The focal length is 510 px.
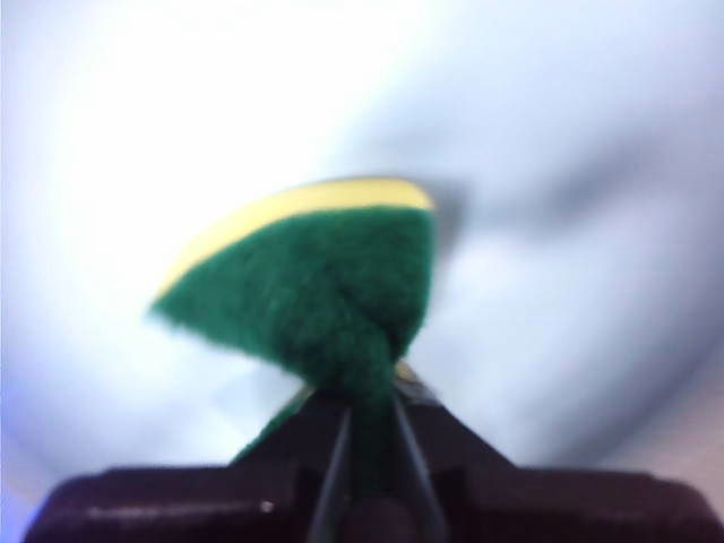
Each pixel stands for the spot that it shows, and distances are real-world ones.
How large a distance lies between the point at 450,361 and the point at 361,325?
0.214 feet

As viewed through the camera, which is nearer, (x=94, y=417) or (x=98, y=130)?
(x=98, y=130)

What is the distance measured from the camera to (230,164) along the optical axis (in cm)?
16.0

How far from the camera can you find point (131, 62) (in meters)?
0.147

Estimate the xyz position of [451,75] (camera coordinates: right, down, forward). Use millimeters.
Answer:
(24, -58, 153)

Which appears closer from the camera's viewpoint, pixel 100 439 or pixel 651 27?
pixel 651 27

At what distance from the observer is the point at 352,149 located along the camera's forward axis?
6.30 inches

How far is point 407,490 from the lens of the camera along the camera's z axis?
88 millimetres

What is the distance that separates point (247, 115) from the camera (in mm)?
154

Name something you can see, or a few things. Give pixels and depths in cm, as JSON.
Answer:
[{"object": "plate", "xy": [565, 227], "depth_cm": 17.3}, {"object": "cloth", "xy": [318, 290], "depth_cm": 13.9}]

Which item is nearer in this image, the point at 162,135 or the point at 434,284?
the point at 162,135

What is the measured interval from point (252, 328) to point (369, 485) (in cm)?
6.6

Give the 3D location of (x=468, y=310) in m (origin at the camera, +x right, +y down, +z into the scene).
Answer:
(0.034, 0.014, 0.180)

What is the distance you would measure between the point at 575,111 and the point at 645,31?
28 mm

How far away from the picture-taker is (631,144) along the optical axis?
0.540 feet

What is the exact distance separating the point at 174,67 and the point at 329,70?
4.4 centimetres

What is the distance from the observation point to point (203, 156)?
0.520 feet

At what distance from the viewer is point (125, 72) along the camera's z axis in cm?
14.8
